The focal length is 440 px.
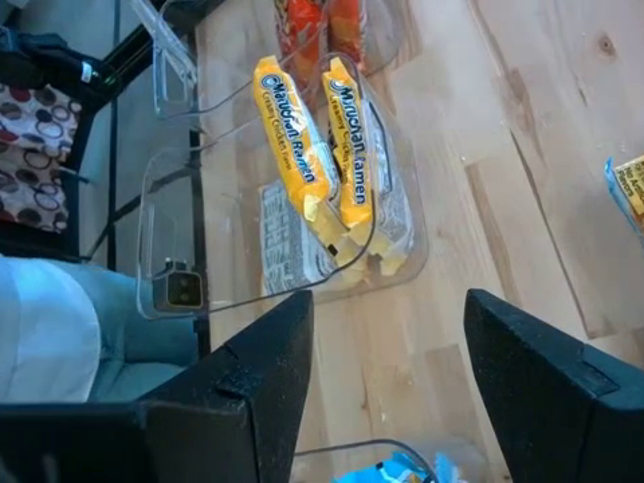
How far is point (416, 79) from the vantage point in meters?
0.402

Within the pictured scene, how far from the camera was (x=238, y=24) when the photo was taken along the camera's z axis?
2.005 feet

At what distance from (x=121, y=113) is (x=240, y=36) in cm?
264.4

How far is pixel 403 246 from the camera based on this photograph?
0.336m

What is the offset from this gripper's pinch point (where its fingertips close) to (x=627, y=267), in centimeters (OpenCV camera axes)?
(17.9, -0.1, 15.7)

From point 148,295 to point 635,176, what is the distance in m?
0.445

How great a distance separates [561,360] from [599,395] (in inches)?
0.40

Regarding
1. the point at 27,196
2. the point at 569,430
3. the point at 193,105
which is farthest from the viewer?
the point at 27,196

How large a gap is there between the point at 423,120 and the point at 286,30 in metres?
0.164

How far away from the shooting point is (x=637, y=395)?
5.6 cm

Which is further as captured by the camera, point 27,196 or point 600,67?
point 27,196

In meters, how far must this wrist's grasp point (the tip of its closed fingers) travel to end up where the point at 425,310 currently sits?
0.248

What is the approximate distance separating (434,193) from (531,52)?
13.8cm

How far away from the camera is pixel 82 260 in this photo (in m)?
2.700

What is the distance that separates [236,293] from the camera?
483 millimetres

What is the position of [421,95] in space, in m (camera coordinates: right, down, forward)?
(0.093, -0.134, 0.394)

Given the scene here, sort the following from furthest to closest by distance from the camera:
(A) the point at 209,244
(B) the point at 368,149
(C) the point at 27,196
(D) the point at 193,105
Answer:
(C) the point at 27,196 > (D) the point at 193,105 > (A) the point at 209,244 > (B) the point at 368,149

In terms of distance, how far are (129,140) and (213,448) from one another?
117.60 inches

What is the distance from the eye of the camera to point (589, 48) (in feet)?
1.017

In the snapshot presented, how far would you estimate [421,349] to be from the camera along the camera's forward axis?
33.9 cm

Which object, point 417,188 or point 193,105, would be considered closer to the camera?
point 417,188

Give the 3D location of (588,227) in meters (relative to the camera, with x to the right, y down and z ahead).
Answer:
(0.183, -0.010, 0.284)

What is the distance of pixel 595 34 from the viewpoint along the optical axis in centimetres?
31.0

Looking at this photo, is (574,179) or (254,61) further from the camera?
(254,61)

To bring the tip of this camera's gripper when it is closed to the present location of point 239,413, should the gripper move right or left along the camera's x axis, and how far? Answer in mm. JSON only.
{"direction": "left", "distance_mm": 30}

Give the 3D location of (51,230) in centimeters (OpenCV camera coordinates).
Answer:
(-155.5, -6.6, 263.1)

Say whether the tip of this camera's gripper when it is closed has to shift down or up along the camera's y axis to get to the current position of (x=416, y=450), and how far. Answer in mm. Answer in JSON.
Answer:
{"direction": "down", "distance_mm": 139}
